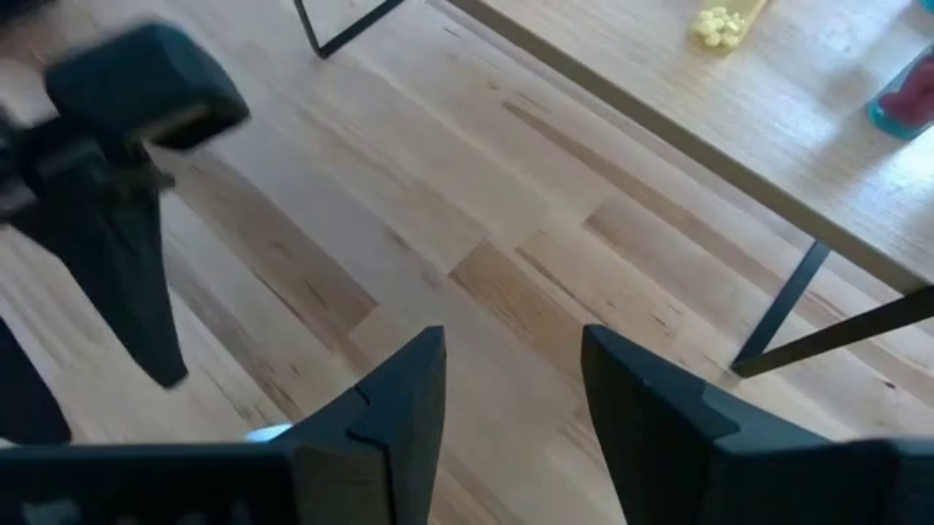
- Give me the fingertip distance to the bottle located at column 899, row 110. A rough figure will do.
- The bottle located at column 899, row 110 lies roughly 18 centimetres from the fingertips.
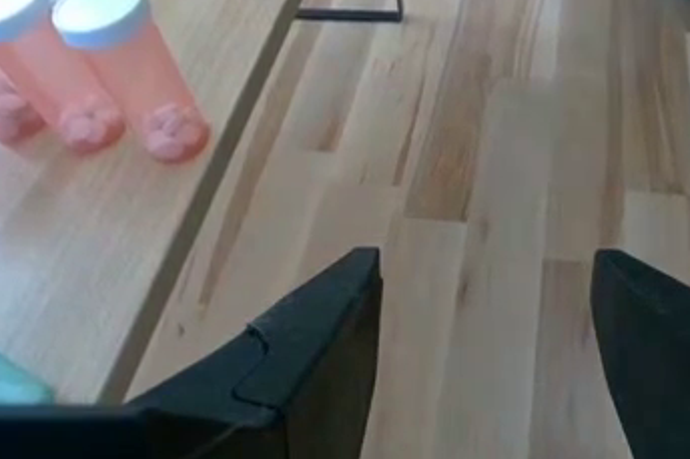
- Give me the fingertip distance to the white cap located at column 103, row 11. A rough figure will do.
- The white cap located at column 103, row 11 lies roughly 15 centimetres from the fingertips.
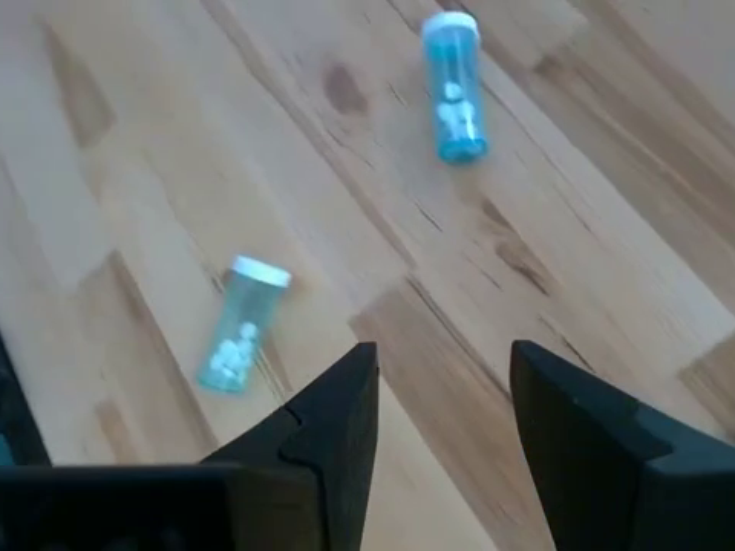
- Give me the fingertip distance to the white cap located at column 253, row 268. A rough figure will do.
- The white cap located at column 253, row 268 lies roughly 14 centimetres from the fingertips.
